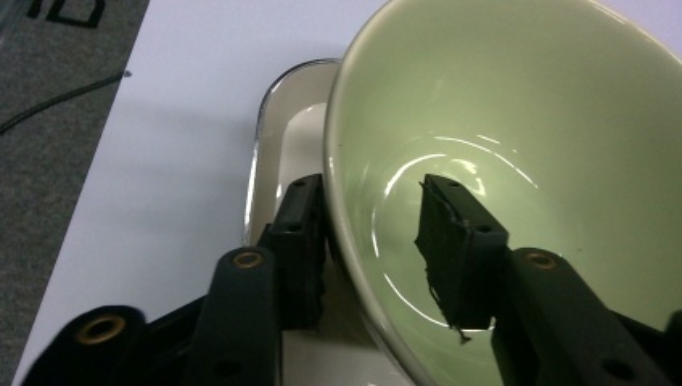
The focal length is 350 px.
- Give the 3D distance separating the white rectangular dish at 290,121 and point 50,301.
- Around 9.7 centimeters.
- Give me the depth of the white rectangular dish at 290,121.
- Around 14.1 centimeters.
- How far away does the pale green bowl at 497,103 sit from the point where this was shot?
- Around 12.5 centimeters.
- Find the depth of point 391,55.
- Around 9.2 centimeters.
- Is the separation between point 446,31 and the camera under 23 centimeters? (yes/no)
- Yes.
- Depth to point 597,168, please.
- Around 12.4 centimeters.
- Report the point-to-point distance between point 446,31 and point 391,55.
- Around 2.1 centimeters.
